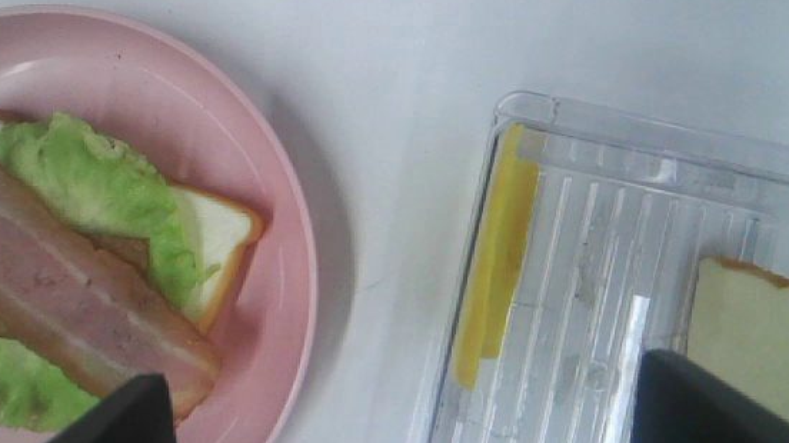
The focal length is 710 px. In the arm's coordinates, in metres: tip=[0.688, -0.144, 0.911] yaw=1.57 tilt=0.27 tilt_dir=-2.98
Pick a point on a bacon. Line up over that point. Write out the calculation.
Bacon: at (65, 296)
Where the gripper would land: (399, 264)
Gap right in the image ≈ -0.121 m
Gap up in the image ≈ -0.009 m
Image right, in the arm's axes = (cos(yaw), sin(yaw)) = (cos(1.57), sin(1.57)) = (0.001, 1.000)
Image up, in the arm's axes = (-sin(yaw), cos(yaw)) = (-1.000, 0.001)
Move = gap right · image right + gap up · image up = -0.121 · (0.001, 1.000) + (-0.009) · (-1.000, 0.001) = (0.009, -0.121) m
New position = tip + move = (0.688, -0.144) + (0.009, -0.121) = (0.697, -0.265) m
Length of the move = √(0.009² + (-0.121)²) = 0.121 m
Lined up before moving (within 0.02 m)? 0.121 ≥ 0.02, so no
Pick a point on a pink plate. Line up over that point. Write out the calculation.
Pink plate: at (102, 67)
Where the gripper would land: (399, 264)
Gap right in the image ≈ -0.118 m
Gap up in the image ≈ 0.077 m
Image right, in the arm's axes = (cos(yaw), sin(yaw)) = (cos(1.57), sin(1.57)) = (0.001, 1.000)
Image up, in the arm's axes = (-sin(yaw), cos(yaw)) = (-1.000, 0.001)
Move = gap right · image right + gap up · image up = -0.118 · (0.001, 1.000) + 0.077 · (-1.000, 0.001) = (-0.077, -0.118) m
New position = tip + move = (0.688, -0.144) + (-0.077, -0.118) = (0.611, -0.262) m
Length of the move = √((-0.077)² + (-0.118)²) = 0.141 m
Lined up before moving (within 0.02 m)? 0.141 ≥ 0.02, so no
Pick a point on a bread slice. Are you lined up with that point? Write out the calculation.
Bread slice: at (766, 332)
Where the gripper would land: (399, 264)
Gap right in the image ≈ 0.126 m
Gap up in the image ≈ -0.015 m
Image right, in the arm's axes = (cos(yaw), sin(yaw)) = (cos(1.57), sin(1.57)) = (0.001, 1.000)
Image up, in the arm's axes = (-sin(yaw), cos(yaw)) = (-1.000, 0.001)
Move = gap right · image right + gap up · image up = 0.126 · (0.001, 1.000) + (-0.015) · (-1.000, 0.001) = (0.015, 0.126) m
New position = tip + move = (0.688, -0.144) + (0.015, 0.126) = (0.703, -0.018) m
Length of the move = √(0.015² + 0.126²) = 0.127 m
Lined up (within 0.02 m)? 0.127 ≥ 0.02, so no
